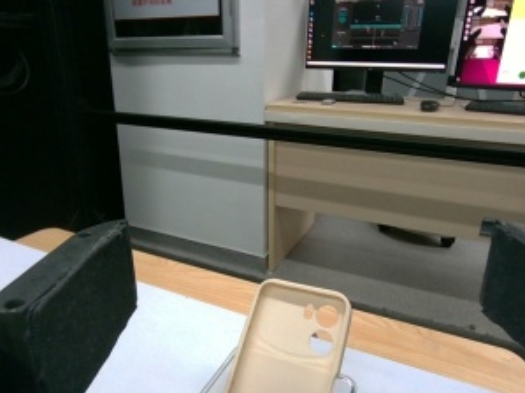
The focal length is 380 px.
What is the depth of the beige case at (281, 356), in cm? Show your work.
True span ≈ 8.1 cm
Endpoints: (239, 346), (339, 370)
Span in the image = √((339 - 239)² + (370 - 346)²) = 103 px
Depth = focal length × true span / span in the image = 380 × 8.1 / 103 = 29.9 cm
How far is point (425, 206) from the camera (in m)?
1.349
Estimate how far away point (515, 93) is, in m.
1.527
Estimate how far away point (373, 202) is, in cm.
142.9
